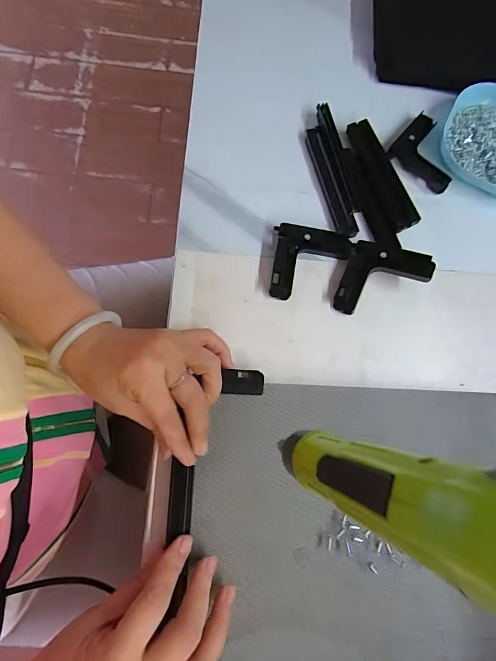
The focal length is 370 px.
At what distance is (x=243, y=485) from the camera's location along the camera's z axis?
0.32 m

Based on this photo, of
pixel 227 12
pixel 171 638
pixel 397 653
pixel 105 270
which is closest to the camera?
pixel 171 638

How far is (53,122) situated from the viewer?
119.7 centimetres

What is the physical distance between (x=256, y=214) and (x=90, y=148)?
109.3 centimetres

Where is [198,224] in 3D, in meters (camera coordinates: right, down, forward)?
(-0.049, -0.106, 0.365)

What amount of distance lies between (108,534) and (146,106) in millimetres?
1314

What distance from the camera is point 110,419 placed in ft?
1.81

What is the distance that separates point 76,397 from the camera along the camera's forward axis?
1.220ft

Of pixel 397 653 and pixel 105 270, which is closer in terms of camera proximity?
pixel 397 653

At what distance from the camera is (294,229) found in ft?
1.18

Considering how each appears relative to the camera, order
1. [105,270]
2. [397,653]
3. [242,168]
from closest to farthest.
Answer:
[397,653]
[242,168]
[105,270]

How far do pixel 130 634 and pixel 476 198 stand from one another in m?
0.49

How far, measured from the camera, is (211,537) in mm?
306

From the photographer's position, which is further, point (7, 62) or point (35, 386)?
point (7, 62)

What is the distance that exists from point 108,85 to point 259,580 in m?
1.49

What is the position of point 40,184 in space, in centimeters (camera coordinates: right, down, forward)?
(-67.5, -47.7, 118.6)

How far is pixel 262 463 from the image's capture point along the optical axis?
324 mm

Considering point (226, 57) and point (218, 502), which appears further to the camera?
point (226, 57)

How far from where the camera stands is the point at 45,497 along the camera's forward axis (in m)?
0.35

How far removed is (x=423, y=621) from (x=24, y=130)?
1.56m

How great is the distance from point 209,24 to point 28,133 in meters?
1.08

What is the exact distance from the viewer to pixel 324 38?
1.424ft

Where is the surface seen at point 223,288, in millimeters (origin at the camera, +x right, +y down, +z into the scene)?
(-24, -40, 352)
